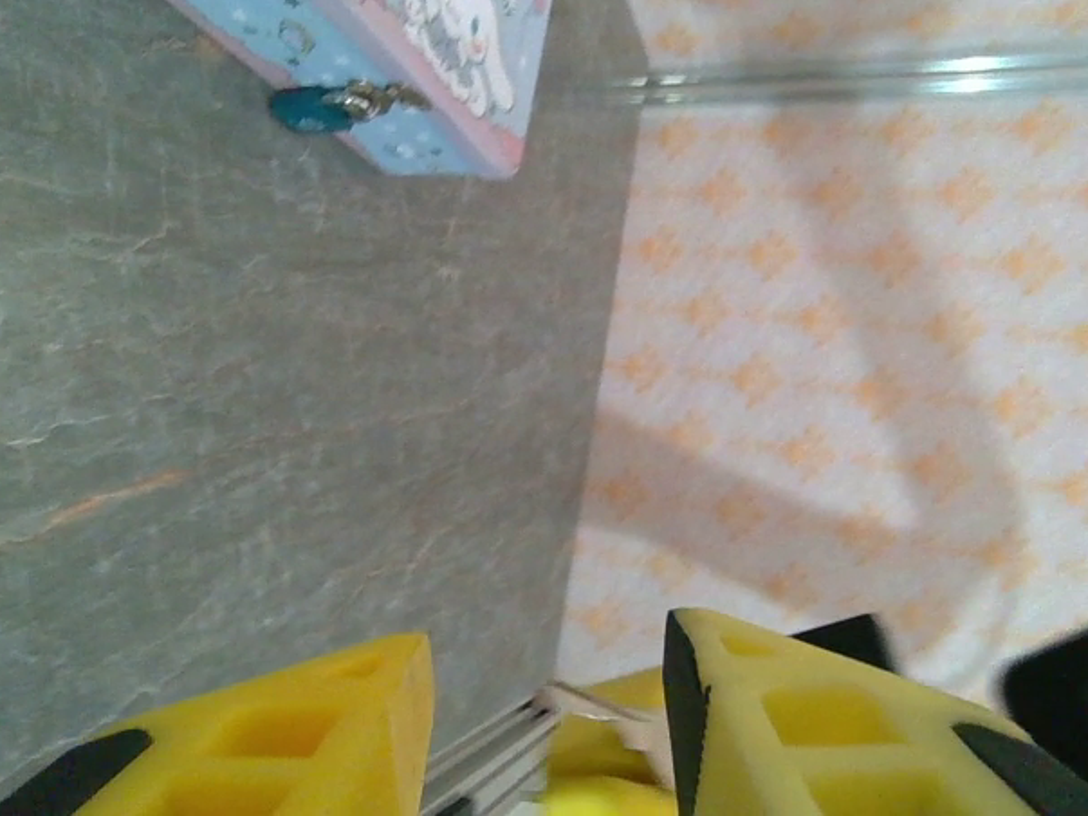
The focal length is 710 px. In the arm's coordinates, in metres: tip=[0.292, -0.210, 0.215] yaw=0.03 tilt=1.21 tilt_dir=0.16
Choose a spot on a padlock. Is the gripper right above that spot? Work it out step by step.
Padlock: at (311, 111)
Where the gripper would land: left of the picture
Error right in the picture: about 0.190 m
Error up in the picture: about 0.078 m
Picture right, in the arm's axes = (cos(yaw), sin(yaw)) = (cos(0.03), sin(0.03)) = (1.000, 0.030)
Picture up, in the arm's axes = (-sin(yaw), cos(yaw)) = (-0.030, 1.000)
Move = error right * picture right + error up * picture up = 0.190 * (1.000, 0.030) + 0.078 * (-0.030, 1.000) = (0.188, 0.084) m
New position = tip + move = (0.292, -0.210) + (0.188, 0.084) = (0.480, -0.126) m
Length of the move = sqrt(0.188^2 + 0.084^2) = 0.206 m
Lined up (within 0.02 m)? 0.206 >= 0.02, so no
